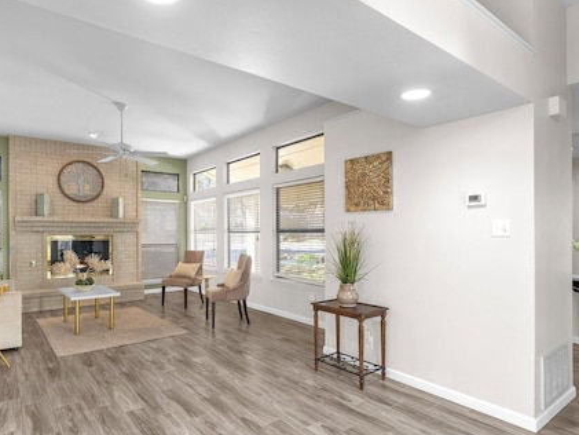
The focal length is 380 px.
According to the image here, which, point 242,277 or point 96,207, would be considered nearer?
point 242,277

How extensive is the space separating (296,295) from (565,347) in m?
3.17

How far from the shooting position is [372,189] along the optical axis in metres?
3.57

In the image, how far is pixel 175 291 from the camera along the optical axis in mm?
7659

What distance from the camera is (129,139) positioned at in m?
6.31

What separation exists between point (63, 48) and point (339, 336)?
3565 mm

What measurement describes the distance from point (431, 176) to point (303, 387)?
199 centimetres

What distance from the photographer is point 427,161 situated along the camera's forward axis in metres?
3.20

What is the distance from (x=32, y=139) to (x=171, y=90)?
361 cm

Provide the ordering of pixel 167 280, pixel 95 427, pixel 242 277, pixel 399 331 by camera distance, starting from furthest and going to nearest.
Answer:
pixel 167 280 → pixel 242 277 → pixel 399 331 → pixel 95 427

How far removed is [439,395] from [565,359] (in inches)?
38.0

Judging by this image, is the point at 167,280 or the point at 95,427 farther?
the point at 167,280

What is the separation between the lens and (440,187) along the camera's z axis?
10.2ft

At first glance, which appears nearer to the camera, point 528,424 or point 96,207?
point 528,424

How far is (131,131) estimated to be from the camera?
587 cm

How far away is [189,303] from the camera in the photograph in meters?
6.53

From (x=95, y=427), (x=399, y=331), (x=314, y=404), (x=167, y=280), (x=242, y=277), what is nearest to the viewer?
(x=95, y=427)

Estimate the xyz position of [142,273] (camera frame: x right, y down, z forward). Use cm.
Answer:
(-299, 113, 749)

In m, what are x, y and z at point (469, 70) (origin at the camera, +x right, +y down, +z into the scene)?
(0.95, -0.78, 2.18)

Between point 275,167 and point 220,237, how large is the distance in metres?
1.96

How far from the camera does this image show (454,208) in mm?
3028

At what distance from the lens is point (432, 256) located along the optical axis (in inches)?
124

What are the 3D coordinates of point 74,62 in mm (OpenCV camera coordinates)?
(-2034, -1454, 3551)
